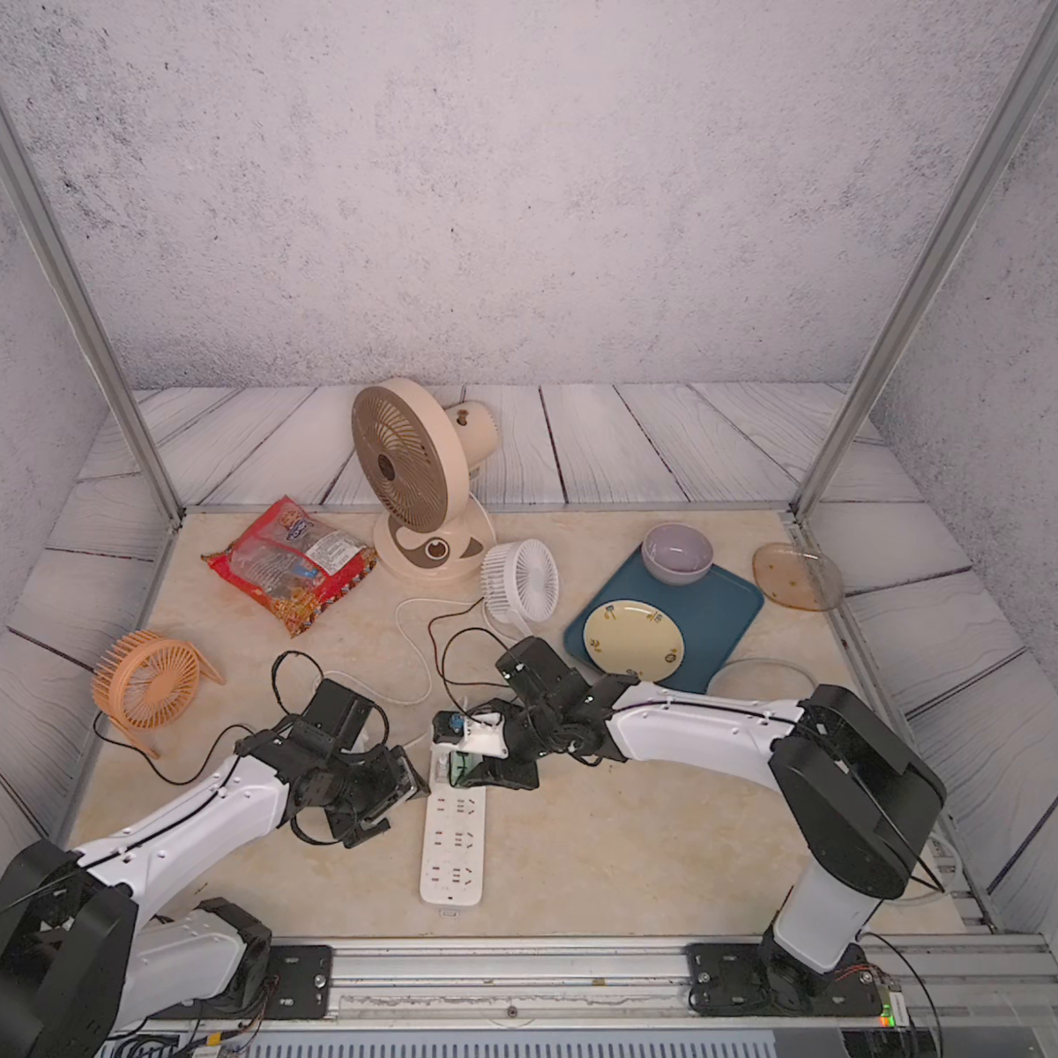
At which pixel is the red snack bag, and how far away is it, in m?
(294, 562), 1.077 m
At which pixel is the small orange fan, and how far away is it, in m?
(140, 680), 0.882 m
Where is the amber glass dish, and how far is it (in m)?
(790, 575), 1.138 m
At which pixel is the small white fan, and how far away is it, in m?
(520, 581), 0.985 m
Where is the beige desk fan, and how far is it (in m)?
(416, 458), 0.933 m
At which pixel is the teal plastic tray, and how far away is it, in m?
(716, 611), 1.076 m
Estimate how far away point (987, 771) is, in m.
0.858
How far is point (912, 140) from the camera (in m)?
0.816
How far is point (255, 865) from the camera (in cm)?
83.6
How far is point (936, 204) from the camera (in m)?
0.871
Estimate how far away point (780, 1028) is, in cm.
71.8
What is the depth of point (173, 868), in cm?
47.9
